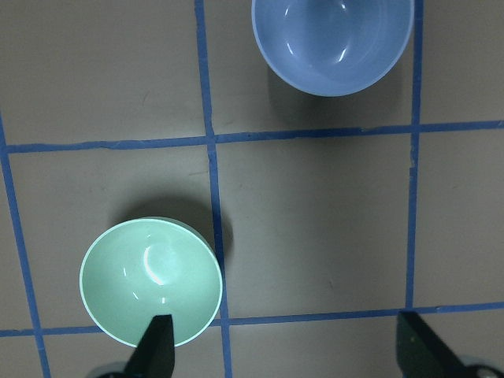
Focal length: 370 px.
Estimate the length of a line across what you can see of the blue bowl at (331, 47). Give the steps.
Actual size ≈ 13.7 cm
Edge pixels: (259, 48), (405, 48)
Size in pixels = 405 - 259 = 146 px
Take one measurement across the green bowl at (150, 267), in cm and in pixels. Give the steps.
Actual size ≈ 15.1 cm
Edge pixels: (79, 283), (221, 280)
Size in pixels = √((221 - 79)² + (283 - 280)²) = 142 px
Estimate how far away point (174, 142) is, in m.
0.43
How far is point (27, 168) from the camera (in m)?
0.44
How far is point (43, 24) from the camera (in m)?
0.40
